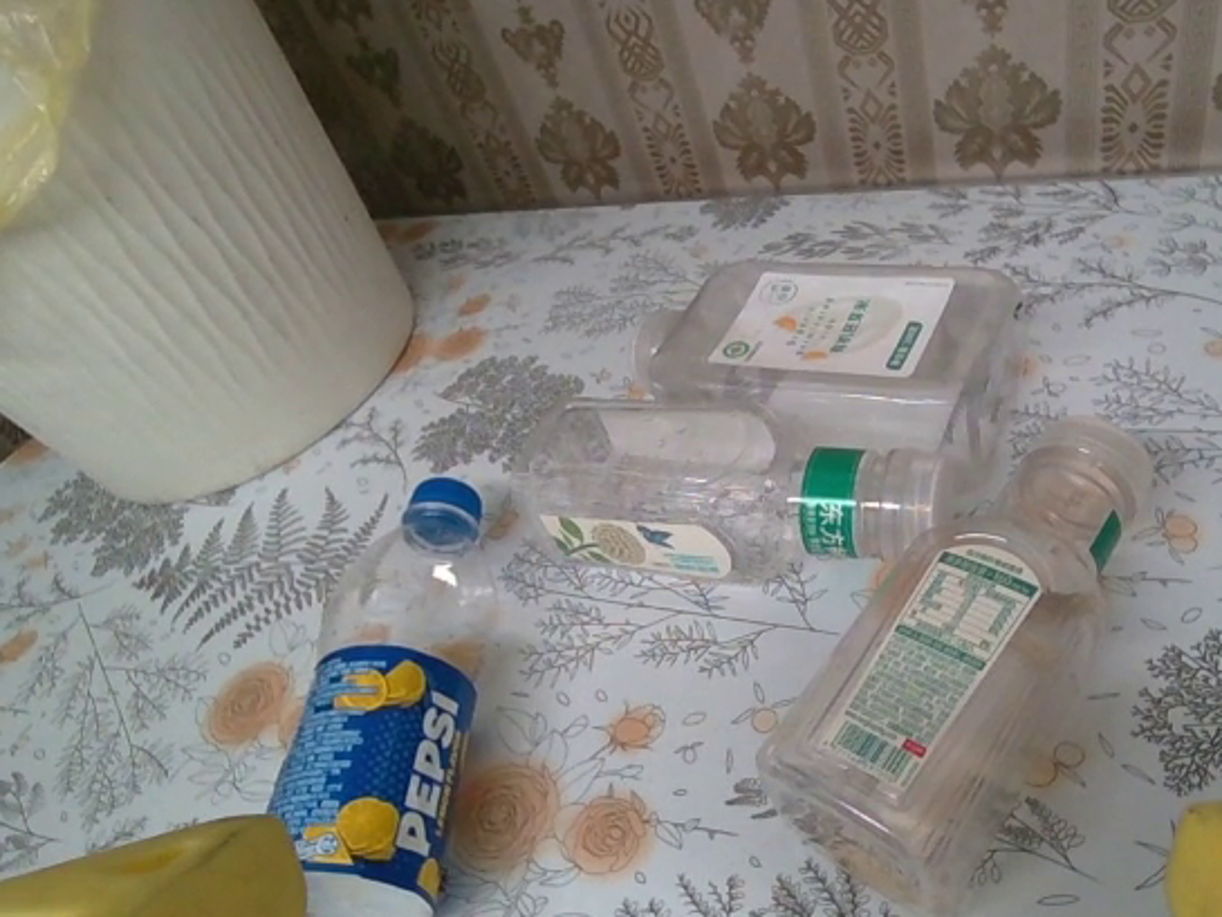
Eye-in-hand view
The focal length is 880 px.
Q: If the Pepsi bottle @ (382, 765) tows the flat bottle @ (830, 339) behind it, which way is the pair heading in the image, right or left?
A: left
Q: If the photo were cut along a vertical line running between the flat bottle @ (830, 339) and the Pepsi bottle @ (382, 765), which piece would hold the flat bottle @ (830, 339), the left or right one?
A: right
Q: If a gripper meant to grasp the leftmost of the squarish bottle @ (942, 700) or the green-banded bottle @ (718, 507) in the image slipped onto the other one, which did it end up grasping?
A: the squarish bottle
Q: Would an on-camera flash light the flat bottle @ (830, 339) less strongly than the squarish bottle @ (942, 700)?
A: yes
